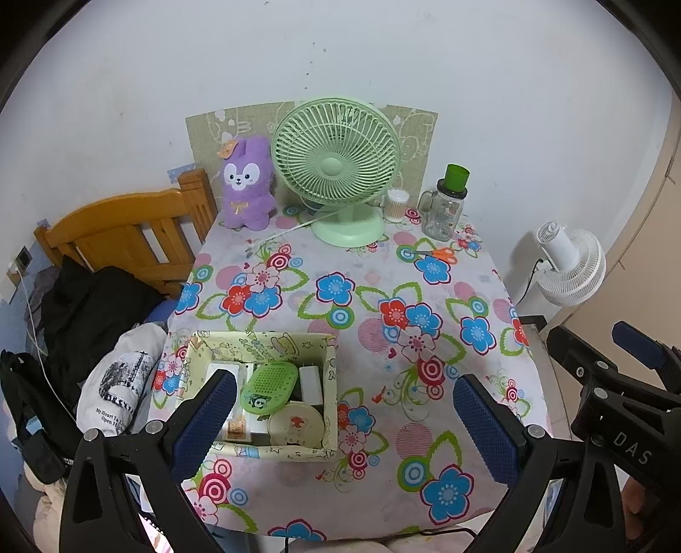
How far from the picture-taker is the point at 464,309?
48.3 centimetres

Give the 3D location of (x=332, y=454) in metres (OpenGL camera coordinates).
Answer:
(-0.011, -0.165, -0.240)

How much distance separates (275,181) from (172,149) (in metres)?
0.304

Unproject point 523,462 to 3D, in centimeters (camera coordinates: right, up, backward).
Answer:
(5.6, -5.2, -5.4)

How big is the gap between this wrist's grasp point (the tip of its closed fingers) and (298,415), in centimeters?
21.5

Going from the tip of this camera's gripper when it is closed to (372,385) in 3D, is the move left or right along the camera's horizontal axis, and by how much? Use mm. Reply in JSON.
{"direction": "right", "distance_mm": 46}

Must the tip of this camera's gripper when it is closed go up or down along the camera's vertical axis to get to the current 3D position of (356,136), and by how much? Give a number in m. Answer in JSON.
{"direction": "up", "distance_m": 0.273}

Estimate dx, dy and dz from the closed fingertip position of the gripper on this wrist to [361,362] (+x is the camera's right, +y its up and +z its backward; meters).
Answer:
(0.030, -0.070, -0.281)

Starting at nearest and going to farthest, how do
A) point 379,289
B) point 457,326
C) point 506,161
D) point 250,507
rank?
point 250,507 → point 457,326 → point 379,289 → point 506,161

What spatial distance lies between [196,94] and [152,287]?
72.8 cm

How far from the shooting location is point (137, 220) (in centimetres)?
59.3

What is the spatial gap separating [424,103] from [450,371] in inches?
22.51

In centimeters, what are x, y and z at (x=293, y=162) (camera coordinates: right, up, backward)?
(-8.4, 22.6, -39.1)

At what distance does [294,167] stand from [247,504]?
1.732 ft

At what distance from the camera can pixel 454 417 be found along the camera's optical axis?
35.4 centimetres

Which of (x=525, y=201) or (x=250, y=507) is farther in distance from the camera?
(x=525, y=201)

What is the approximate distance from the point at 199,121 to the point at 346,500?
0.797 m

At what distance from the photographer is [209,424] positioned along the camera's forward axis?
0.085 m

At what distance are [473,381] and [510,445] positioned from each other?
0.039 meters

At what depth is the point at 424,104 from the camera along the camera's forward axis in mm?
460

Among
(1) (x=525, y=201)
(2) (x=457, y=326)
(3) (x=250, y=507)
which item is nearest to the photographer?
(3) (x=250, y=507)

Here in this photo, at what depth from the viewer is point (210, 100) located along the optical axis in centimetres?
41.3

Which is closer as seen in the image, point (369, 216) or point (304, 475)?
point (304, 475)

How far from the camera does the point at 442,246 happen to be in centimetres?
59.7

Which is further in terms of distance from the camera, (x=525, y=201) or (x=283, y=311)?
(x=525, y=201)

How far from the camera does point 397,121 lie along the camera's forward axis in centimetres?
49.8

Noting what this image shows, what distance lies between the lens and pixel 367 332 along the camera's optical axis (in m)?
0.446
